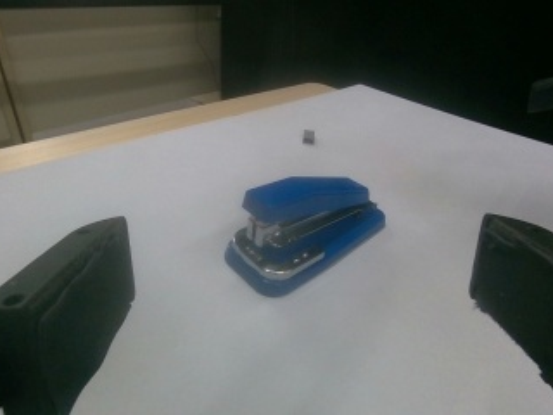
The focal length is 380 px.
Prompt: nearer the camera? the stapler seen at (x=305, y=229) or the spot at (x=534, y=33)
Response: the stapler seen at (x=305, y=229)

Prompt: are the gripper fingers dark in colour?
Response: yes, they're dark

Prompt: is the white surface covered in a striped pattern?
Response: no, the white surface is plain, with no stripes.

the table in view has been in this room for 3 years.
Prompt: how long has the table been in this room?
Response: the table has been in this room for 3 years.

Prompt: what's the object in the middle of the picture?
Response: it's a blue stapler.

